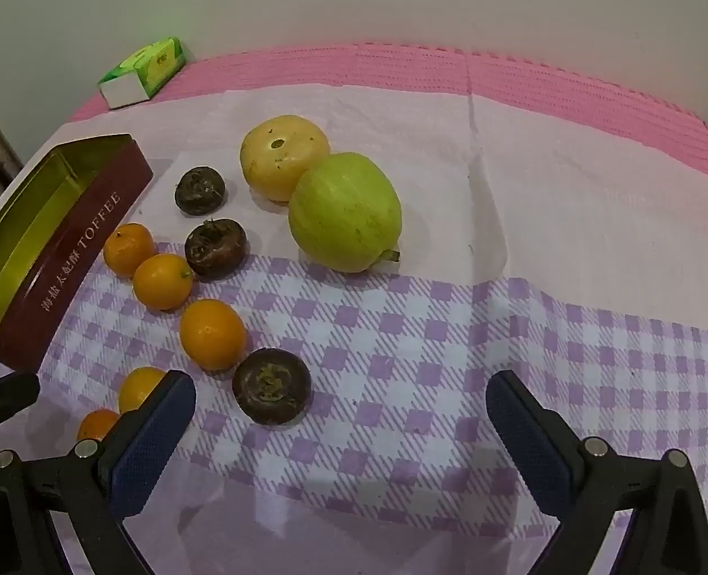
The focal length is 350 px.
Question: How far does the checked cloth at 512,341 lie from the point of view of this shot?
1) 11.2 cm
2) 16.5 cm
Answer: 2

Question: The surface at 59,295 is less than 40 cm from camera, true?
1) No
2) Yes
Answer: 2

Question: From where the camera stands, is the green guava at 346,212 or the yellow fruit at 284,155 closer?
1) the green guava
2) the yellow fruit
Answer: 1

Question: What's the distance between the surface at 59,295 and the pink mat at 512,71?
1) 37.8 cm
2) 55.3 cm
Answer: 2

